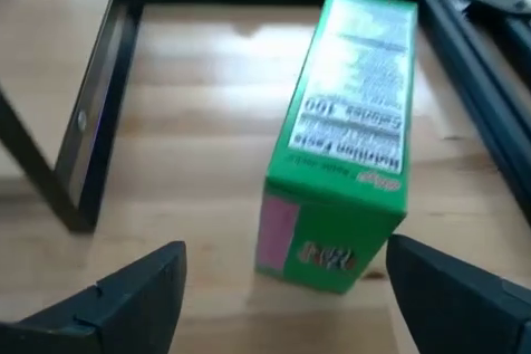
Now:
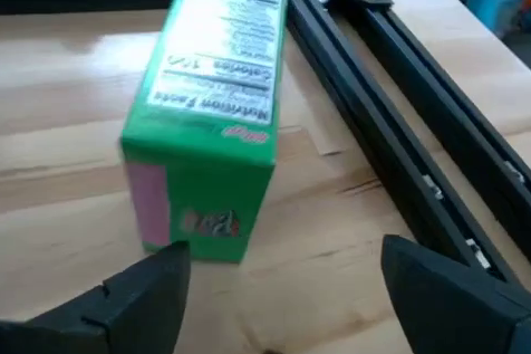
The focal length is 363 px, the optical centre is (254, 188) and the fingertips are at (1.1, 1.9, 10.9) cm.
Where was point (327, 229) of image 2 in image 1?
[438, 196]
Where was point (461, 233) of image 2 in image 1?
out of view
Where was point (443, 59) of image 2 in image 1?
out of view
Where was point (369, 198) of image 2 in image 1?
[483, 179]
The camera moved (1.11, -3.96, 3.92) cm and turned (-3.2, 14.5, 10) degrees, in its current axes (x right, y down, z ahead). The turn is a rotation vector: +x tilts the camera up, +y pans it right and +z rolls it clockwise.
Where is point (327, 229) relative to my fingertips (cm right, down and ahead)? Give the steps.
In image 1: (438, 196)
Lens distortion: small
With the camera's turn undone = (438, 196) rotated by (3.2, -14.5, -10) degrees = (331, 154)
Parallax in y = 154 - 229 = -75 px
Pixels from centre = 154 - 188 = -34 px
Depth = (focal length × move down - pixels from centre × move ahead) / parallax = (363 × (-3.96) - (-34) × 3.92) / (-75) = (-1437.48 - (-133.28)) / (-75) = -1304.2 / (-75) = 17.4 cm
Right of the camera = (x - centre x) × depth / focal length = (327 - 254) × 17.4 / 363 = 3.5 cm
Down from the camera = (y - centre y) × depth / focal length = (229 - 188) × 17.4 / 363 = 2.0 cm
Offset = (right, down, depth) - fingertips = (3.5, 2.0, 17.4) - (1.1, 1.9, 10.9) = (2.4, 0.1, 6.5) cm
Is that point where the fingertips would close? no
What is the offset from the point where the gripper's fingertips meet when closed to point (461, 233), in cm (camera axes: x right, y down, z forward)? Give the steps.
In image 1: out of view, so can't triangulate
Depth ≈ 16.0 cm
Right of the camera = (x - centre x) × depth / focal length = (461 - 254) × 16.0 / 363 = 9.1 cm
Down from the camera = (y - centre y) × depth / focal length = (233 - 188) × 16.0 / 363 = 2.0 cm
Offset = (right, down, depth) - fingertips = (9.1, 2.0, 16.0) - (1.1, 1.9, 10.9) = (8.0, 0.1, 5.1) cm
Is that point where the fingertips would close? no
